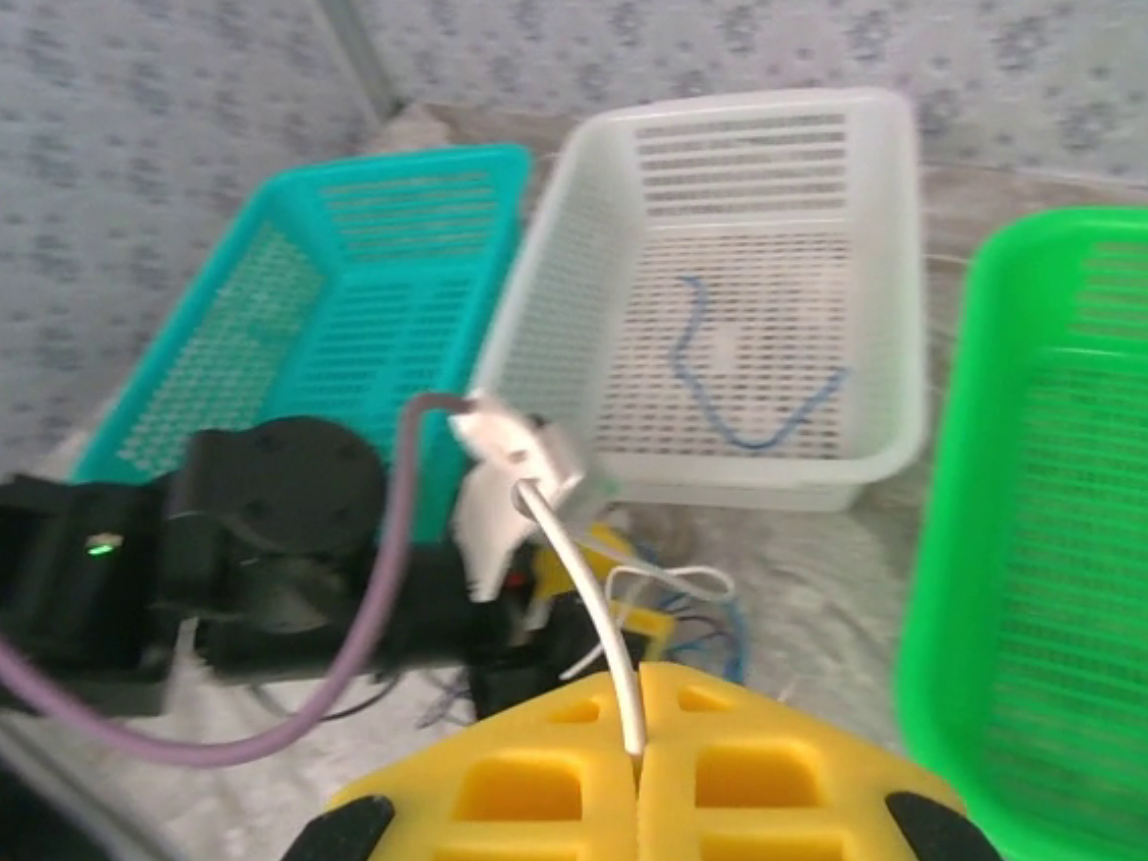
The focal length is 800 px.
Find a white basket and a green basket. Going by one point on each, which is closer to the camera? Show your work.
White basket: pixel (772, 196), depth ~ 65.5 cm
Green basket: pixel (1087, 680), depth ~ 40.6 cm
Depths: 40.6 < 65.5
Closer to the camera: green basket
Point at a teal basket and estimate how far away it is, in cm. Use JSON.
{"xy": [347, 294], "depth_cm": 74.2}
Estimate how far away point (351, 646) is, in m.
0.282
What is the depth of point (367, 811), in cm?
6.1
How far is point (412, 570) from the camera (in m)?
0.336
